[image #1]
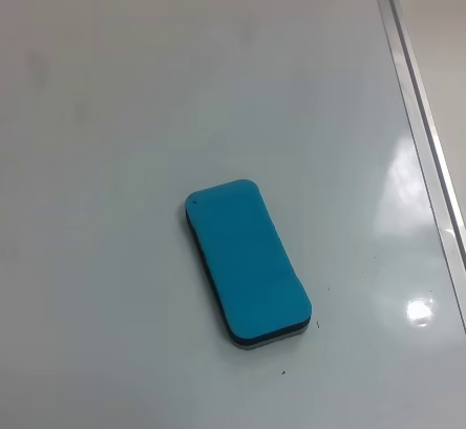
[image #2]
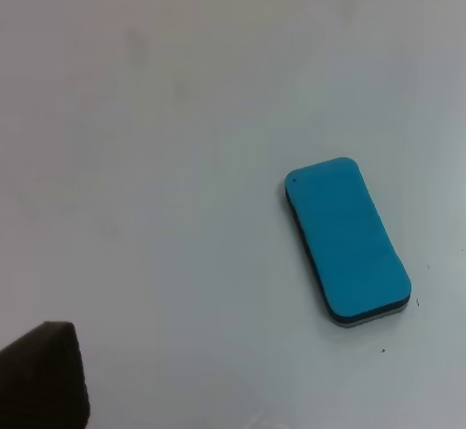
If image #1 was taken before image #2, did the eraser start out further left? yes
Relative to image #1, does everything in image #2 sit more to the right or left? right
